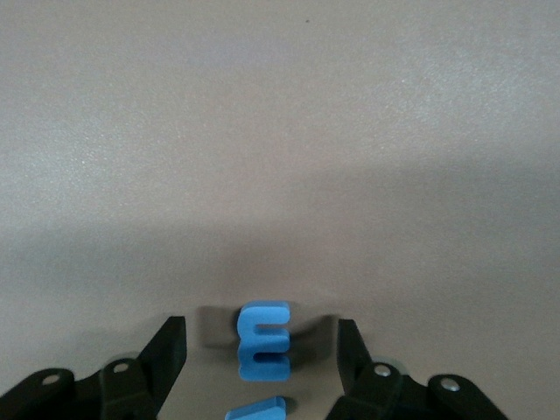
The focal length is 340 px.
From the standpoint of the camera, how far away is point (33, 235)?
0.521 ft

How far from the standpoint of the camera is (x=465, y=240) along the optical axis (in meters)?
0.153

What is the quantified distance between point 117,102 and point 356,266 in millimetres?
131

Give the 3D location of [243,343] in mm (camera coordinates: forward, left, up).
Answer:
(155, 18, -59)

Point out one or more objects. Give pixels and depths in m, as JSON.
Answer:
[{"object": "blue m-shaped letter", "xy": [263, 341], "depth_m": 0.154}]

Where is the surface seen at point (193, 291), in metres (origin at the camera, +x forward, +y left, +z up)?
(0.160, 0.042, -0.037)

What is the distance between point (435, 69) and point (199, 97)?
0.338ft

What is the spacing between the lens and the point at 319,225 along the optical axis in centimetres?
15.4

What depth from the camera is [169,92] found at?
0.489 feet

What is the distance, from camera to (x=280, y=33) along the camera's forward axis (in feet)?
0.475

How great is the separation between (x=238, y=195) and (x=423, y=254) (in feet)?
0.291

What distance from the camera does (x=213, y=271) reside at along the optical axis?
15.8cm

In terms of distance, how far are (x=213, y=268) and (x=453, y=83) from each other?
134 millimetres

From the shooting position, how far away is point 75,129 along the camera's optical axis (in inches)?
5.99

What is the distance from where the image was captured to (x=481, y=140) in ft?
0.484
